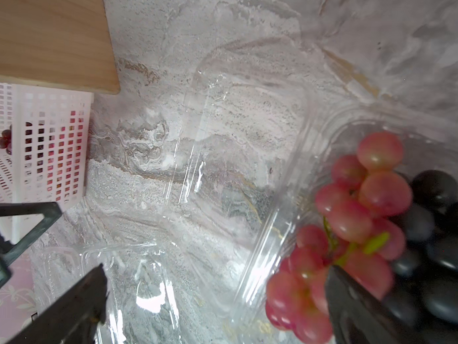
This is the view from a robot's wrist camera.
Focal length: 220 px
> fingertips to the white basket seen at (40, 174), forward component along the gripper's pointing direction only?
It's 19.3 centimeters.
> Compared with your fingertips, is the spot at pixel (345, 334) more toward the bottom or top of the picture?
The spot at pixel (345, 334) is nearer the bottom of the picture than the fingertips.
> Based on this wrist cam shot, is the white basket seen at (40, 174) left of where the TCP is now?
Yes.
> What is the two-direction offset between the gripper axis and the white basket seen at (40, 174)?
It's 23.4 centimeters left and 7.2 centimeters down in the gripper's frame.
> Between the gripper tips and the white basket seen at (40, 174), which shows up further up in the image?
The white basket seen at (40, 174) is further up in the image.
